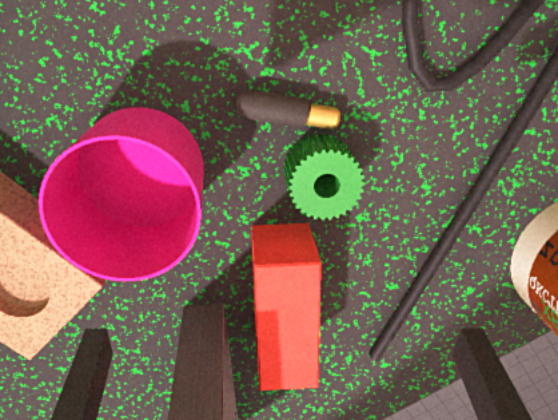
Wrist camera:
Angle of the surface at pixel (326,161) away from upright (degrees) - 89 deg
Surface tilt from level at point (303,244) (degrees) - 90 deg
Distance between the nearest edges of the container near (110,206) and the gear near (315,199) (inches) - 1.3 inches
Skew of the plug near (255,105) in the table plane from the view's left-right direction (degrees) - 12 deg
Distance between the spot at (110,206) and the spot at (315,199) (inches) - 3.5 inches
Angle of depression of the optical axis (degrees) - 64 deg
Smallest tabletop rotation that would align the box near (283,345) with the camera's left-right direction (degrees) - 89 deg
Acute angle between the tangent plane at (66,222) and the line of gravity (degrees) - 2 deg
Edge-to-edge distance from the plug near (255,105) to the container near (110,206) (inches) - 0.8 inches
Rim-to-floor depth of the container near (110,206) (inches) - 1.5 inches
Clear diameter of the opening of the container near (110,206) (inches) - 2.1 inches
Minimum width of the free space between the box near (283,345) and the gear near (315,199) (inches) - 0.5 inches
